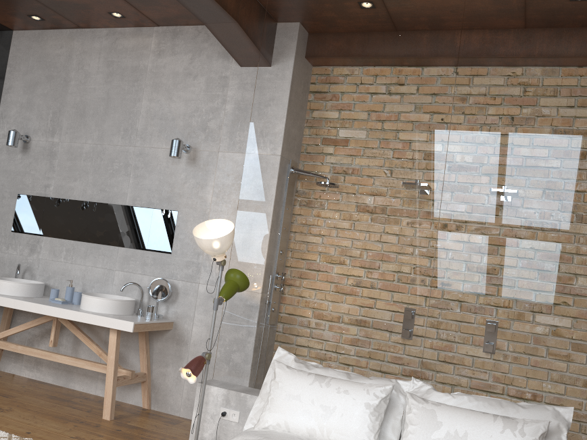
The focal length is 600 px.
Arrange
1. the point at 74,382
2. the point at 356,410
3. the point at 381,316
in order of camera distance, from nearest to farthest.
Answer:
the point at 356,410, the point at 381,316, the point at 74,382

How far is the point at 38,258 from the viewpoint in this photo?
568 centimetres

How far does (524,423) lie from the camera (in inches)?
118

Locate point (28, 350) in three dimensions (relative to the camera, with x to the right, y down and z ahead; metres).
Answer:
(-2.31, 1.14, 5.23)

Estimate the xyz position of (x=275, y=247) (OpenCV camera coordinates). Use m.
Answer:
(-0.12, 0.19, 4.13)

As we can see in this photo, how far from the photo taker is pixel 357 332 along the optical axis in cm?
385

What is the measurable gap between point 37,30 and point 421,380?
198 inches

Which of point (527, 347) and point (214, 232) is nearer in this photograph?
point (527, 347)

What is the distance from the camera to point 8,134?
5.71 meters

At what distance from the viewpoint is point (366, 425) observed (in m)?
3.15

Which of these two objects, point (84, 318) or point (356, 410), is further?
point (84, 318)

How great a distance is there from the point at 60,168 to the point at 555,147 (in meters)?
4.35

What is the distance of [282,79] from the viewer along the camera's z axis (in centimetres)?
427

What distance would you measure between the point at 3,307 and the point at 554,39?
523 cm

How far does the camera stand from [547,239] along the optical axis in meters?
3.51

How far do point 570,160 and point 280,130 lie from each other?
1872mm

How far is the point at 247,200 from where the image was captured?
425cm

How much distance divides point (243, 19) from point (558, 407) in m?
3.34

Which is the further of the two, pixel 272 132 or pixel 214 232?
pixel 272 132

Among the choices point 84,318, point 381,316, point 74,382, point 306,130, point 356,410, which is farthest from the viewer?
point 74,382

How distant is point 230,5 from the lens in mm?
4306

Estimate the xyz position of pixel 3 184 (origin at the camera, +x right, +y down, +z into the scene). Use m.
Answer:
(-2.89, -0.35, 5.95)

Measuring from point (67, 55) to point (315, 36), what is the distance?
2.90 meters
